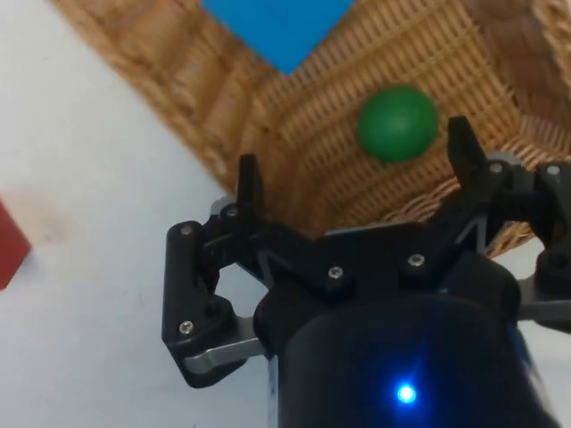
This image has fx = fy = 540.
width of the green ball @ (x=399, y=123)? About 0.041 metres.
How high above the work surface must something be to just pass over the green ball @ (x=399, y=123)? About 0.053 metres.
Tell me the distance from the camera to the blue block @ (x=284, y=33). About 0.242 metres.
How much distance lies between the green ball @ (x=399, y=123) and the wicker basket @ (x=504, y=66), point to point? About 0.072 metres.
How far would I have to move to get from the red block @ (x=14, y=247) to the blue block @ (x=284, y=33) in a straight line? About 0.255 metres.
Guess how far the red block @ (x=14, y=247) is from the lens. About 0.381 metres.
